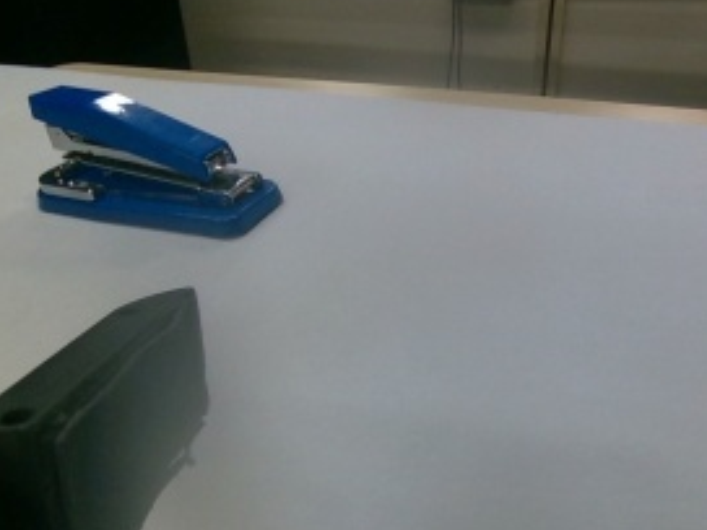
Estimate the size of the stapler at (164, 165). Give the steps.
Actual span ≈ 12.2 cm
Opposite edges: (58, 148), (273, 184)
Span in the image = √((273 − 58)² + (184 − 148)²) = 218 px
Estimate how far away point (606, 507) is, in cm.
15.2
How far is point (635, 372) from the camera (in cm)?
19.3
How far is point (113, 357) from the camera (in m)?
0.070
